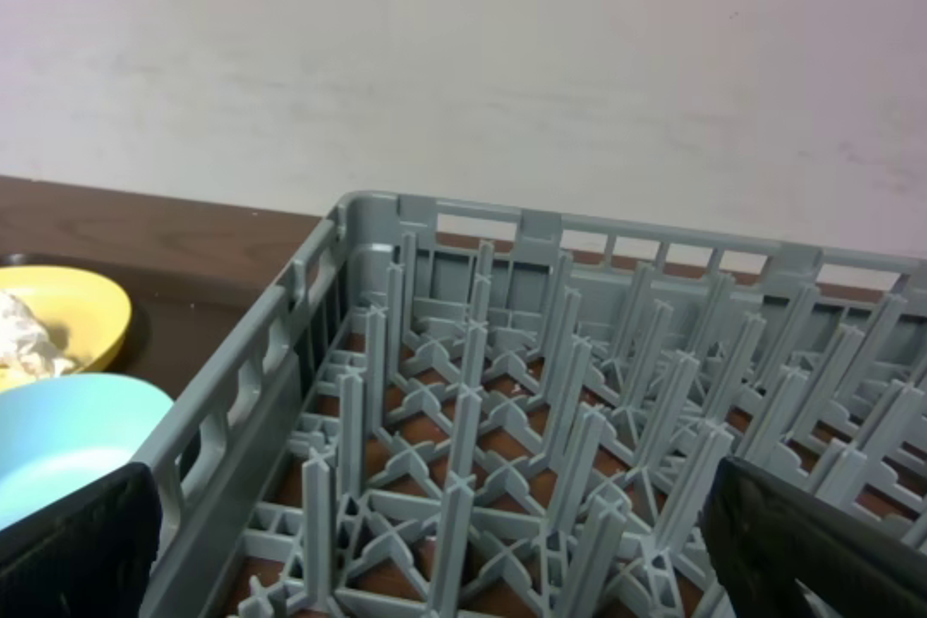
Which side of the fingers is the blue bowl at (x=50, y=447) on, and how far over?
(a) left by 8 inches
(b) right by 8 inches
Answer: a
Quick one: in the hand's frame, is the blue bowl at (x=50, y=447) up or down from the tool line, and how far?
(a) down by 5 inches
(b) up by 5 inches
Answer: a
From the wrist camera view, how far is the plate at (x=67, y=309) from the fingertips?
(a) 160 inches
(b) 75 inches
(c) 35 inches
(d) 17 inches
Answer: d
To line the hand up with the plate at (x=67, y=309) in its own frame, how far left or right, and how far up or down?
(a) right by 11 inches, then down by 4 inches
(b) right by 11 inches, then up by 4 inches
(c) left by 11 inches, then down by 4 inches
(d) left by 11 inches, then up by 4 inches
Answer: c
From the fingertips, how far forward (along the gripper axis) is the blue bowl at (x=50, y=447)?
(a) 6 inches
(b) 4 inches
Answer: a
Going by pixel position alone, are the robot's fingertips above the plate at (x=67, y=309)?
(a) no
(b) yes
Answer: a
